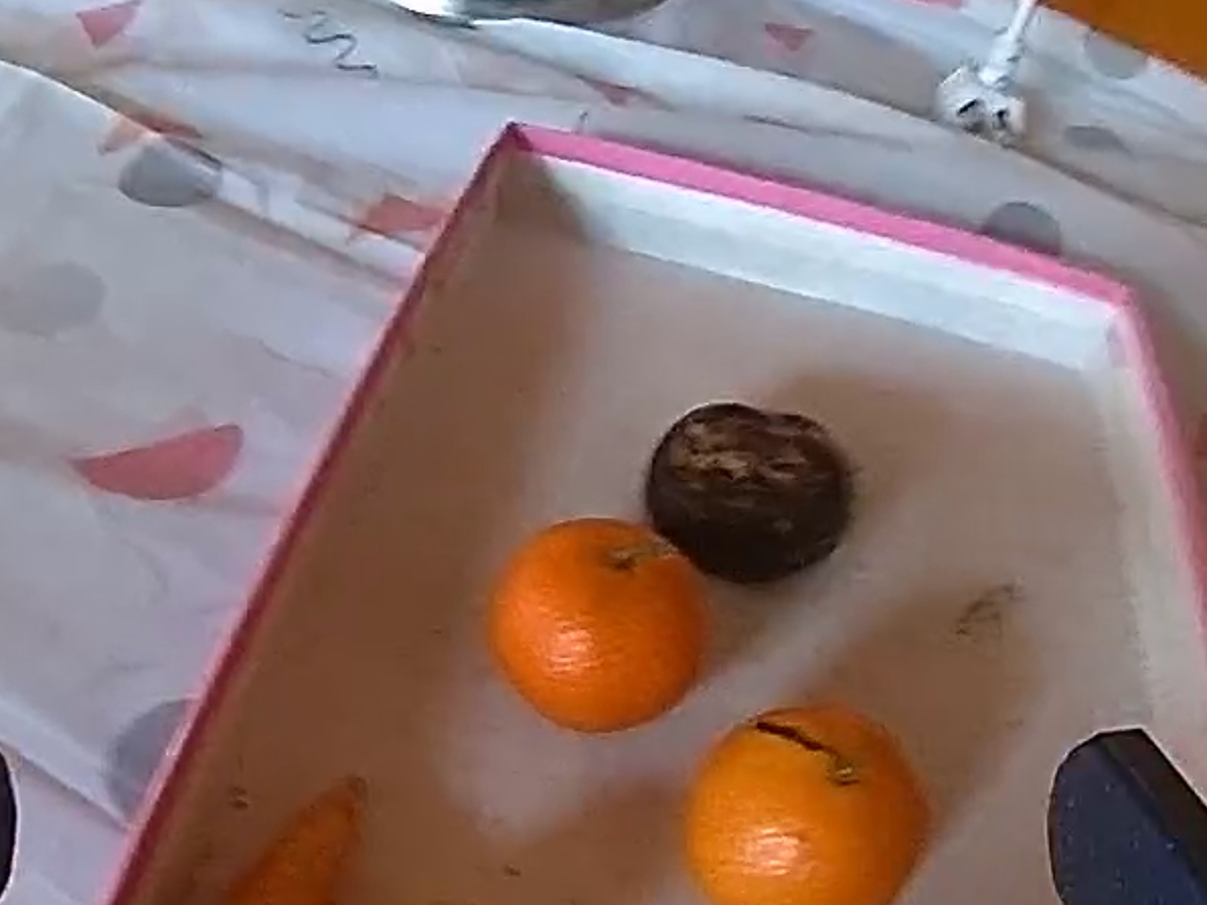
The dark round fruit located at column 746, row 488 has a depth from the camera of 25.6 centimeters.
Edge to edge, the dark round fruit located at column 746, row 488 spans 4.4 centimeters.
